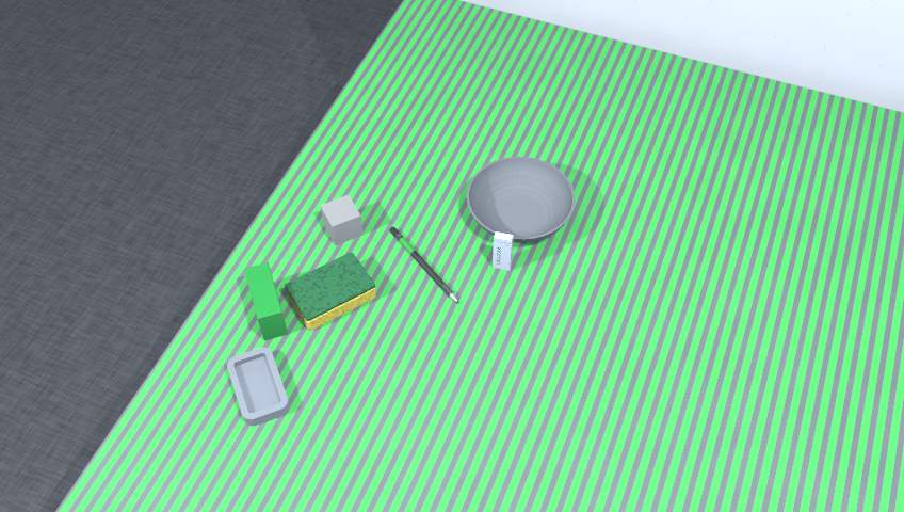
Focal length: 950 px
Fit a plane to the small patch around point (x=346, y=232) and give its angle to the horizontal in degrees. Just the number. 90
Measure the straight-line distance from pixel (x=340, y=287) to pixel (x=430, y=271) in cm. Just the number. 11.2
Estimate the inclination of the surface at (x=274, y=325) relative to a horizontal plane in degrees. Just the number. 90
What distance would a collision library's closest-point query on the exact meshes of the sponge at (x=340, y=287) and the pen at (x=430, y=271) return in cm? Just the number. 6.4
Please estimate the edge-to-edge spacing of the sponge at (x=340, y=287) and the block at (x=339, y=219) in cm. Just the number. 3.7
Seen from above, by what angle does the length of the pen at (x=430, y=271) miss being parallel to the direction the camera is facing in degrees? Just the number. 36
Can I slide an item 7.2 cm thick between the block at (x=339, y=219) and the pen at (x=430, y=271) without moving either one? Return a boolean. false
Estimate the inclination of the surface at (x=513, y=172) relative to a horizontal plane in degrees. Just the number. 52
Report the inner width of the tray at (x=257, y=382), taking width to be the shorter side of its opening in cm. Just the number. 3.6
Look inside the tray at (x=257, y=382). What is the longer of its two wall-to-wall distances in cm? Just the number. 6.9
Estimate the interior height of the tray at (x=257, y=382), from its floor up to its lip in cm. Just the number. 0.8
